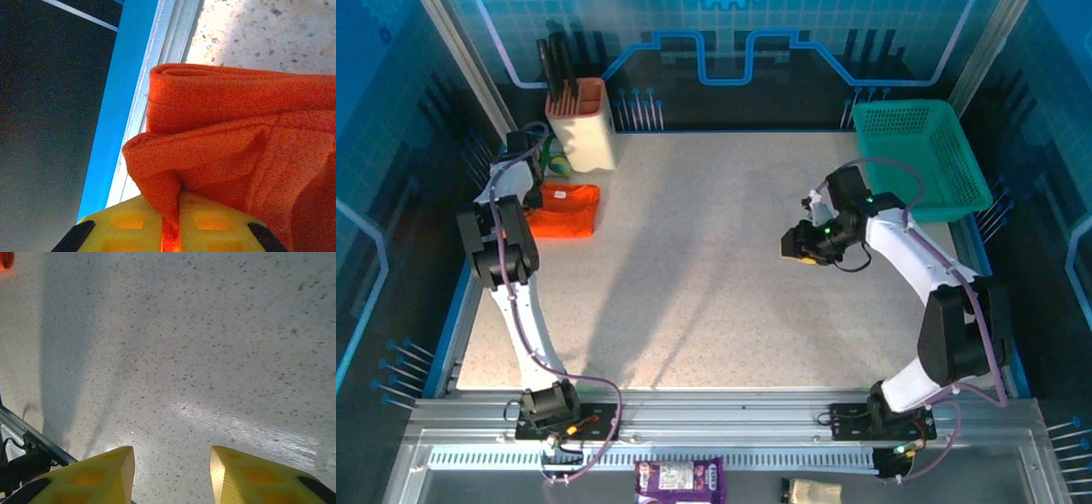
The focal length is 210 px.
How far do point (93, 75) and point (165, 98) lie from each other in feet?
0.376

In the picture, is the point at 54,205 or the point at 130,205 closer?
the point at 130,205

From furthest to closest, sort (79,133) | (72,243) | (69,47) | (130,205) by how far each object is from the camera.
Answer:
(79,133)
(69,47)
(130,205)
(72,243)

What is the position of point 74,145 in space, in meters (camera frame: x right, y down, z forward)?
(-0.080, 0.017, 0.174)

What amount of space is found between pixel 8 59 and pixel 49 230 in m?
0.154

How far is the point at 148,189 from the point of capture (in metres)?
0.068

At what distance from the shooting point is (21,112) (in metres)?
0.135

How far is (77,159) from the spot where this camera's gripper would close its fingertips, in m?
0.119

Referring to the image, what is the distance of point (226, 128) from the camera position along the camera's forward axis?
7.0 centimetres

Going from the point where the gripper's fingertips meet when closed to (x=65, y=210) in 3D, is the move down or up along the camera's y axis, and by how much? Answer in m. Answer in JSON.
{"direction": "down", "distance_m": 0.048}

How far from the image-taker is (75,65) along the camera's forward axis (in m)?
0.149

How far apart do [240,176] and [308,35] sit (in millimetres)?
68

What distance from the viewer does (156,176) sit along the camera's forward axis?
0.224 feet

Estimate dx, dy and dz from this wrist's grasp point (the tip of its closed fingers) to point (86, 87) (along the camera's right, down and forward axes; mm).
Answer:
(-67, -65, 69)

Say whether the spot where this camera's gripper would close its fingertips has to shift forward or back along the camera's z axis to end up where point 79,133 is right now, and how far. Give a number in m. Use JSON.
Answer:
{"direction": "forward", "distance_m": 0.080}

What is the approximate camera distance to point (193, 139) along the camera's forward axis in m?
0.068

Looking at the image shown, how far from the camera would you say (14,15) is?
0.117 meters

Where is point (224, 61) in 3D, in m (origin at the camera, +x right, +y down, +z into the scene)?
(0.030, -0.034, 0.108)

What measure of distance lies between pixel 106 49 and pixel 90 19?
2.4 cm

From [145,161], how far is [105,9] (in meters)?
0.134

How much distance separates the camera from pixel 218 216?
0.069 meters

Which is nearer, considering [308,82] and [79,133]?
[308,82]

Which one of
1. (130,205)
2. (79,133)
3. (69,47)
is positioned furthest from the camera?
(79,133)

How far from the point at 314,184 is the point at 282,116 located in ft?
0.090

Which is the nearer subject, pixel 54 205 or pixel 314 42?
pixel 314 42

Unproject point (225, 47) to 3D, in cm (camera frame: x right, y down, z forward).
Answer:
(3.0, -4.0, 10.5)

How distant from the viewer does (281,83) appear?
2.69 inches
